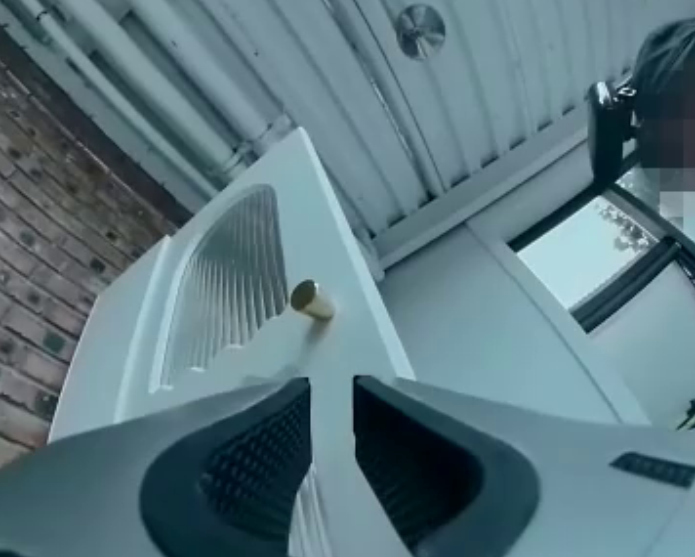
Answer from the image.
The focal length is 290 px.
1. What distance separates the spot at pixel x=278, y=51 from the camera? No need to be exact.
Roughly 41 in.
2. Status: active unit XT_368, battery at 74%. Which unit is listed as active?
XT_368
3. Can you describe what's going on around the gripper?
The gripper is pointed at a white door with an arched, ribbed panel and a cylindrical knob. A brick wall is on the left, and a ridged ceiling with pipes runs overhead. On the right are a window and part of a person's head.
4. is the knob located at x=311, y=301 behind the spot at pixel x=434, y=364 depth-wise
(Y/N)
N
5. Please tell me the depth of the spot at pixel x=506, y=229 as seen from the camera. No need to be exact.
It's 69 in away.
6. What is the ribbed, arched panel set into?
The white door
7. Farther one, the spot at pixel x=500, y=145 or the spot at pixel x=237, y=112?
My answer is the spot at pixel x=500, y=145.
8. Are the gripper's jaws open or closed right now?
Open, with a gap between them
